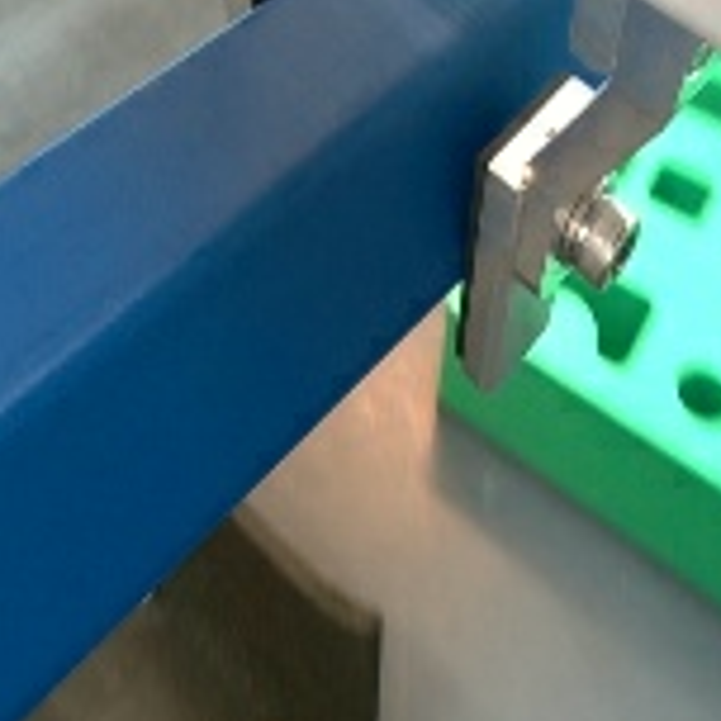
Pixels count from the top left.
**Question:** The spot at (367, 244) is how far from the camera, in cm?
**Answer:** 12.6cm

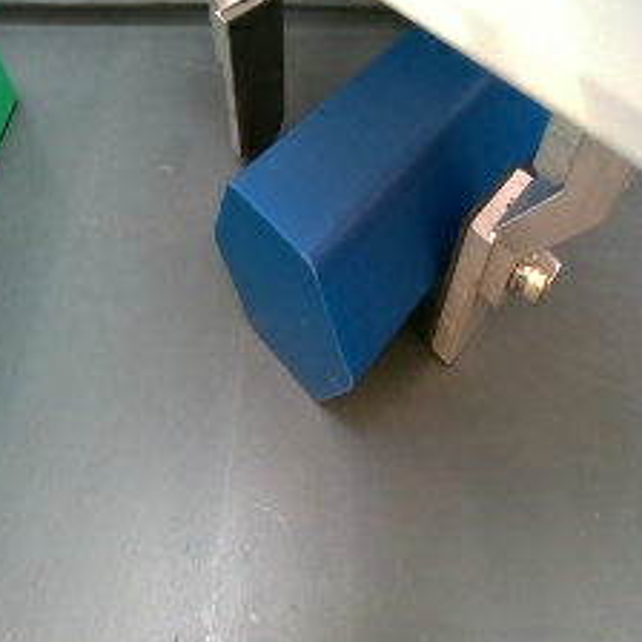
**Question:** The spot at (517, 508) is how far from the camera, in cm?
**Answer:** 11.1cm

